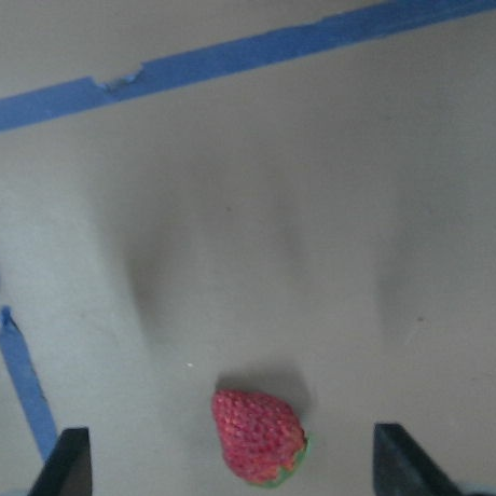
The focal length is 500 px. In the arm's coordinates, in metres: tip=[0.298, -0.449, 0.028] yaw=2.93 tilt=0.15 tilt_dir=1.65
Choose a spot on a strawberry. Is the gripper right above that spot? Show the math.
Strawberry: pixel (262, 437)
Spot straight below the gripper: (221, 399)
Error right in the picture ≈ 0.013 m
Error up in the picture ≈ -0.008 m
Picture right, in the arm's axes = (cos(yaw), sin(yaw)) = (cos(2.93), sin(2.93)) = (-0.978, 0.210)
Picture up, in the arm's axes = (-sin(yaw), cos(yaw)) = (-0.210, -0.978)
Move = error right * picture right + error up * picture up = 0.013 * (-0.978, 0.210) + (-0.008) * (-0.210, -0.978) = (-0.011, 0.011) m
Goal = tip + move = (0.298, -0.449) + (-0.011, 0.011) = (0.287, -0.438) m
Length of the move = sqrt((-0.011)^2 + 0.011^2) = 0.016 m
Lined up (within 0.02 m)? 0.016 < 0.02, so yes
